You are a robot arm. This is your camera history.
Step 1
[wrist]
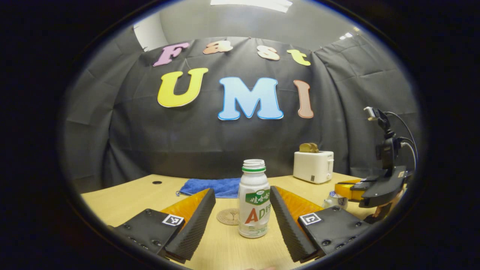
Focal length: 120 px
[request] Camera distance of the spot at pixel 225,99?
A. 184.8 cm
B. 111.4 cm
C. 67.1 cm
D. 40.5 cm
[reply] C
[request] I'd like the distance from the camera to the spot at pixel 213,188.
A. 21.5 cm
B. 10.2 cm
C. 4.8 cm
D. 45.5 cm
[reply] D
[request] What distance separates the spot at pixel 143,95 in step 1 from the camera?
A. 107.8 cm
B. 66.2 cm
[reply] B
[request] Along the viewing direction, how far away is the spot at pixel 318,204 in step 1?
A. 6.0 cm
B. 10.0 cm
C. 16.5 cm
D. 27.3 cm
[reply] D
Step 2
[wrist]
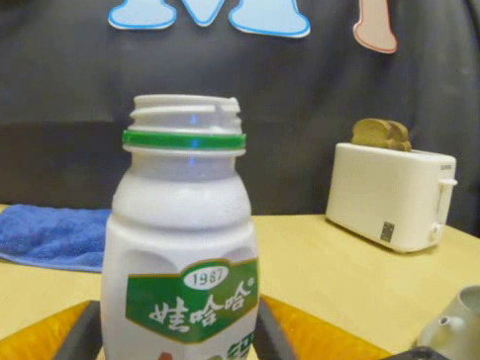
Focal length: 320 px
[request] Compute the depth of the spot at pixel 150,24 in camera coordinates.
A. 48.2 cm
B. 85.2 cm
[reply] A
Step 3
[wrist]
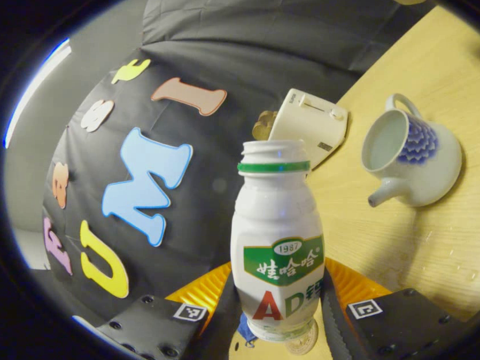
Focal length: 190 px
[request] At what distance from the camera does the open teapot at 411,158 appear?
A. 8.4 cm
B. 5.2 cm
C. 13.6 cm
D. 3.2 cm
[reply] A
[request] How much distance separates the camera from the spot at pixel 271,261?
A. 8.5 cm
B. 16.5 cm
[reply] A
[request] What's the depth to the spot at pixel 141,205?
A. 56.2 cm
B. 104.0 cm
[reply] A
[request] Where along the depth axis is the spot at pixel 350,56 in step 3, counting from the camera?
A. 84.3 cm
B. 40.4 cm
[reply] B
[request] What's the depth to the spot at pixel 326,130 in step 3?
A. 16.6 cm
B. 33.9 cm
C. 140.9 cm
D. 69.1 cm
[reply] B
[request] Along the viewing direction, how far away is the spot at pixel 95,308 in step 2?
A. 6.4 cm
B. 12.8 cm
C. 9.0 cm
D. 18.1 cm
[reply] B
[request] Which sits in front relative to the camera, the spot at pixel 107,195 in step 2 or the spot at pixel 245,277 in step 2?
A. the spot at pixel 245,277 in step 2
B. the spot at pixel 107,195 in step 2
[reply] A
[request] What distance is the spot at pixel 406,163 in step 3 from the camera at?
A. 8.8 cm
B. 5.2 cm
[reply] A
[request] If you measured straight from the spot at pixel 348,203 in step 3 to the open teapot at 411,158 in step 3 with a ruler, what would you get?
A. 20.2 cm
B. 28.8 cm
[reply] A
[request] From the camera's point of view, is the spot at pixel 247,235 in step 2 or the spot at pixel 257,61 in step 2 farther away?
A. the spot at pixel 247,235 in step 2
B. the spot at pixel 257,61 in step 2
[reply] B
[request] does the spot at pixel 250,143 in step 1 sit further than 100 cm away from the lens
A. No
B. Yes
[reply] A
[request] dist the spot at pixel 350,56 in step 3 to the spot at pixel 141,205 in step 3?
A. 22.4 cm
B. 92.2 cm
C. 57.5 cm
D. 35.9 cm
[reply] B
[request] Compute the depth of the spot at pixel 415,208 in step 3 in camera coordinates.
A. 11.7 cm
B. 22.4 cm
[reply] A
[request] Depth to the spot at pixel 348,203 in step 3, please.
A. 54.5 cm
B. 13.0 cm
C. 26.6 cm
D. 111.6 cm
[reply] C
